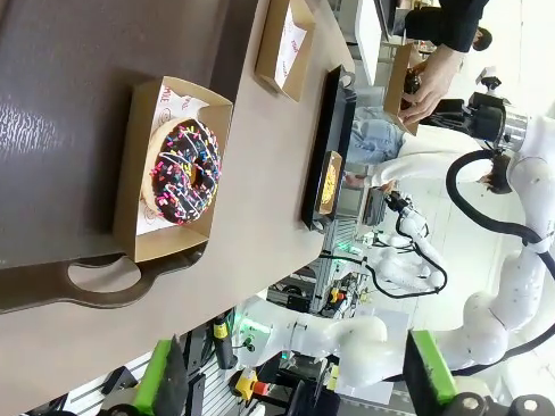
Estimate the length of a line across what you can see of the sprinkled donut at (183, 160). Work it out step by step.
Real span ≈ 8.9 cm
Edges: (173, 222), (191, 119)
Apparent span = sqrt((191 - 173)^2 + (222 - 119)^2) = 105 px
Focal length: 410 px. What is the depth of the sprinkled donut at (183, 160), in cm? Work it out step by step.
Depth = focal length * real span / apparent span = 410 * 8.9 / 105 = 34.8 cm
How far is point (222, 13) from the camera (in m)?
0.407
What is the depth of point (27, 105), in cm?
21.2
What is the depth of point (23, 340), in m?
0.236
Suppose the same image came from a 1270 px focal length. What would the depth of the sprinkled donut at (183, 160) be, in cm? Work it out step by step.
Depth = focal length * real span / apparent span = 1270 * 8.9 / 105 = 107.6 cm
